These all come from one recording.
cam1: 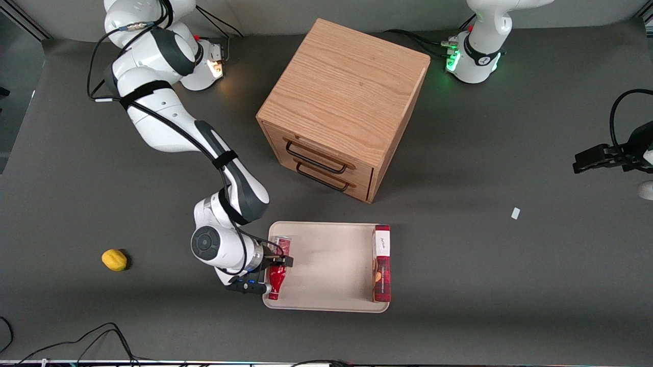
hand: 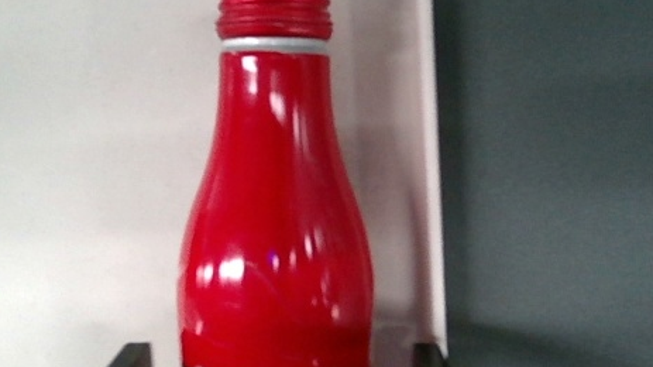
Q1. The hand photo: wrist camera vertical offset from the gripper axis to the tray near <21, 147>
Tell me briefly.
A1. Approximately 5.8 cm up.

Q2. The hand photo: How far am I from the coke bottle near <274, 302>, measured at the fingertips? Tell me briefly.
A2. Around 3.5 cm, I'd say.

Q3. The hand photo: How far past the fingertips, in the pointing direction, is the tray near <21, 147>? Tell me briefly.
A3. 4.5 cm from the fingertips.

